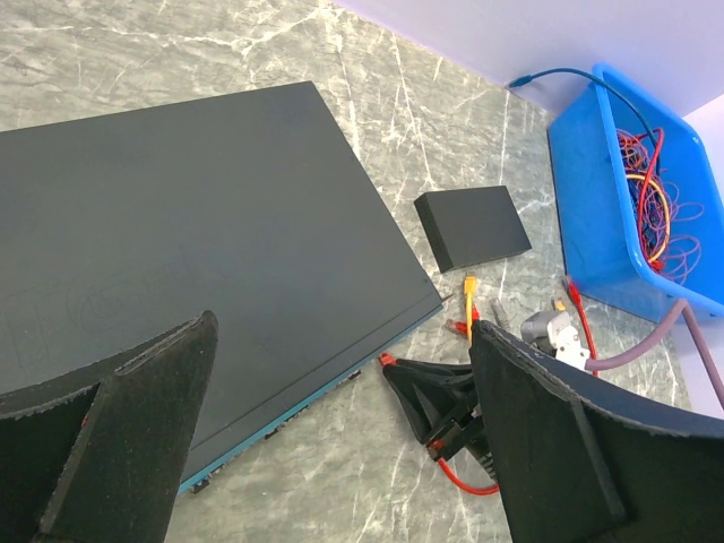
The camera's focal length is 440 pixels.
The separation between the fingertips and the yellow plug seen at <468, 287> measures 42 cm.
